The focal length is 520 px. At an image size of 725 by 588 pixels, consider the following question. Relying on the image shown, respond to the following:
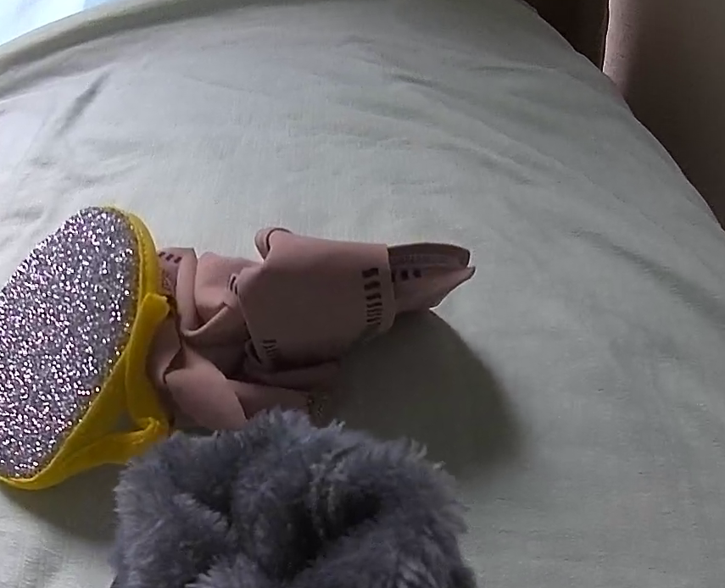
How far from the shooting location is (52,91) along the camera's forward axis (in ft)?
1.248

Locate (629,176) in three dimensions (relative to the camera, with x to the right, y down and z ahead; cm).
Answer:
(13.2, -6.5, 23.1)

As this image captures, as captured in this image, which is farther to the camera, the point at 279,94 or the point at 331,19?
the point at 331,19

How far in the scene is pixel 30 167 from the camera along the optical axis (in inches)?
11.23

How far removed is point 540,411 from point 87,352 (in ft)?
0.424

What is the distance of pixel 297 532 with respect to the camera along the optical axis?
6.7cm

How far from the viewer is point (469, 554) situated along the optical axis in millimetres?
117

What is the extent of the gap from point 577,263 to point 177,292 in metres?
0.142

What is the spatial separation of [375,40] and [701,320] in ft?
0.967

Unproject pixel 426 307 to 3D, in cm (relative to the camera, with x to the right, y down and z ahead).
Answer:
(2.0, 0.4, 16.1)

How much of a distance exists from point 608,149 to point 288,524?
0.838 feet

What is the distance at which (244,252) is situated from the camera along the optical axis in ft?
0.660

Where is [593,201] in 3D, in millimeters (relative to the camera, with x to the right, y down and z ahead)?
(103, -46, 215)

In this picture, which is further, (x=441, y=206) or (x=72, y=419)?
(x=441, y=206)

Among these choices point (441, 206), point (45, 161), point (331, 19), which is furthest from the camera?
point (331, 19)

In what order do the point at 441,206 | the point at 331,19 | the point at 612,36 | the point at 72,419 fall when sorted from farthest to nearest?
1. the point at 612,36
2. the point at 331,19
3. the point at 441,206
4. the point at 72,419

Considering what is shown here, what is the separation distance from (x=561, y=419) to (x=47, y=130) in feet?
1.223

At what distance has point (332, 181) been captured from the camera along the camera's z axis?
23.0cm

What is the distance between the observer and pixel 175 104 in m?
0.310

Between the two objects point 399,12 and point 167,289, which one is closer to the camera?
point 167,289

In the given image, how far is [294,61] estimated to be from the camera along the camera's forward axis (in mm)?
338

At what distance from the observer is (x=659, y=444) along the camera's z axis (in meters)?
0.135

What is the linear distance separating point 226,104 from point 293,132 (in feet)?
0.214
